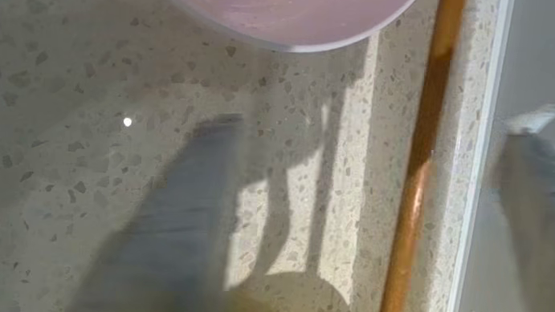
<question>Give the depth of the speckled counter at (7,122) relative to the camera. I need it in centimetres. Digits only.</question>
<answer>12.8</answer>
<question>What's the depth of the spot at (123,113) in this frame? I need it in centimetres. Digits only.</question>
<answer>14.4</answer>
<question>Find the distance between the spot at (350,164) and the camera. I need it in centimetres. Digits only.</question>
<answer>20.8</answer>
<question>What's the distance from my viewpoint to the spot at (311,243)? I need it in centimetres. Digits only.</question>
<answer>20.2</answer>
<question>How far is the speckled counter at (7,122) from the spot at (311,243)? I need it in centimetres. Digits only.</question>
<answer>11.5</answer>
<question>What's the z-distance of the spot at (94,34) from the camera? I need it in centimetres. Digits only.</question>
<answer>13.5</answer>
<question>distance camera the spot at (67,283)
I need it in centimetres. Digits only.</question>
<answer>14.6</answer>
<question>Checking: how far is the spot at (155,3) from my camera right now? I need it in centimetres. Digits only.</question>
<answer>14.2</answer>
